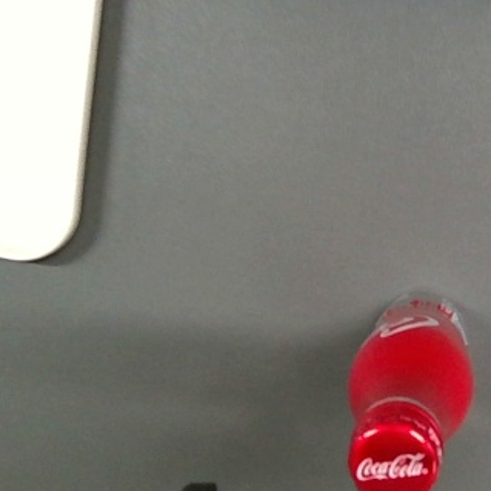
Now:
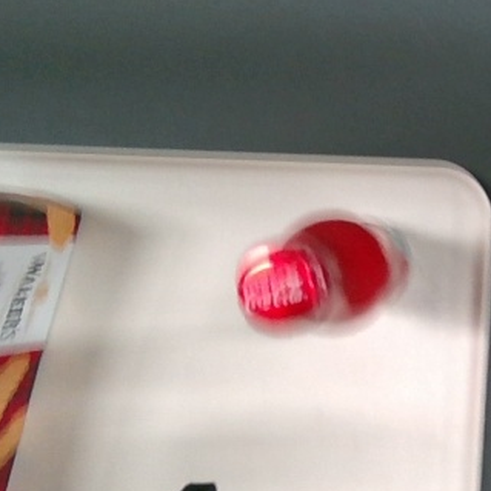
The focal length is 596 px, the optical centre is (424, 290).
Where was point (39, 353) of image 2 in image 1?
out of view
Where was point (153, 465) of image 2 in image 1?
out of view
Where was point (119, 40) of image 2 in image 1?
out of view
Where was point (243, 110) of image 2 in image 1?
out of view
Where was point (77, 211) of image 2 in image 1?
out of view
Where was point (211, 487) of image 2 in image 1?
on the gripper
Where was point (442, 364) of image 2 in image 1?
[58, 21]
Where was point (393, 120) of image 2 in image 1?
out of view
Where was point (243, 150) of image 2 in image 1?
out of view
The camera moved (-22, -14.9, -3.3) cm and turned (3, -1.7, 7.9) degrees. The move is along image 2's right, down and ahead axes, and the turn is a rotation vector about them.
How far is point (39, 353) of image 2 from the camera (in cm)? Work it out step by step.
Same point in image 1: out of view, so can't triangulate
Depth ~ 37.8 cm
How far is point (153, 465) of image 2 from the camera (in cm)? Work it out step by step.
Same point in image 1: out of view, so can't triangulate
Depth ~ 37.9 cm
